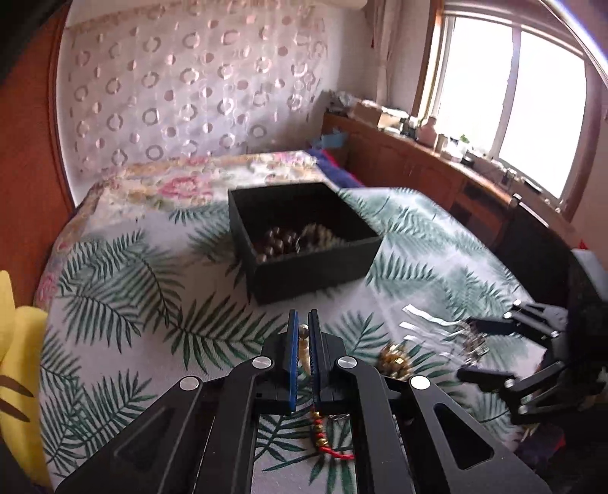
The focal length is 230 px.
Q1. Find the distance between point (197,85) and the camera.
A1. About 1.317 meters.

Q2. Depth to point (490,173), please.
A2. About 1.110 meters.

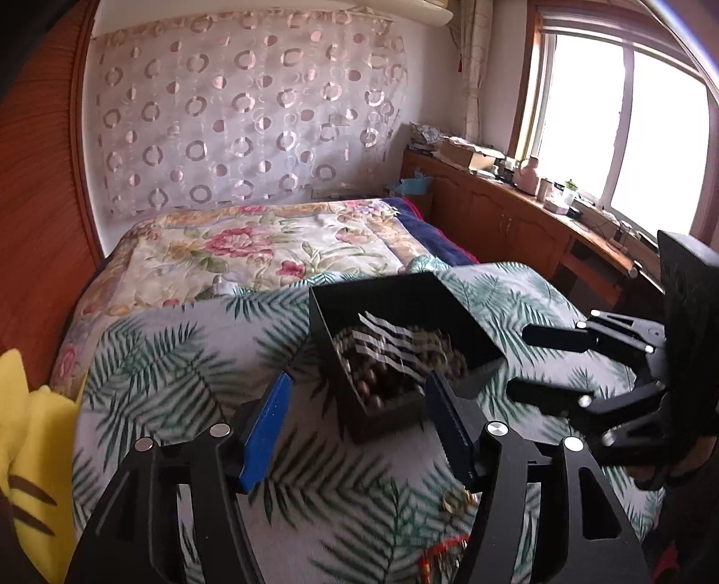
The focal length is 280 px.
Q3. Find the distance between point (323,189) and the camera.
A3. About 1.963 meters.

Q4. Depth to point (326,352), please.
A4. About 0.213 meters.

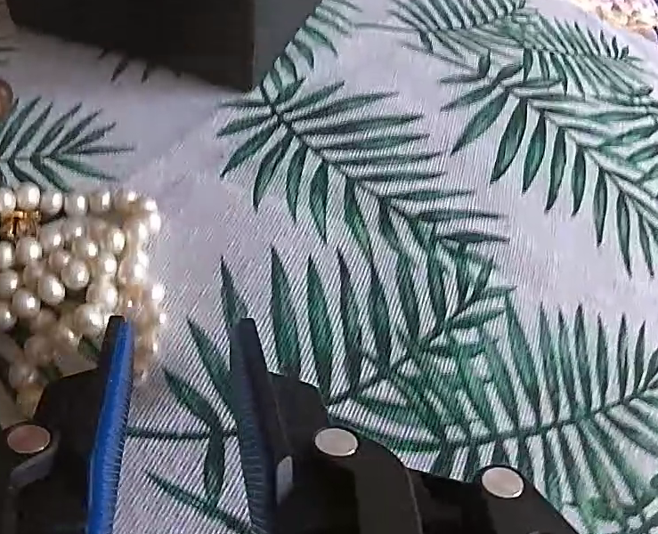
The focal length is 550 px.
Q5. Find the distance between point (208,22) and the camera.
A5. About 0.175 meters.

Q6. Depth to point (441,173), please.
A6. About 0.189 meters.

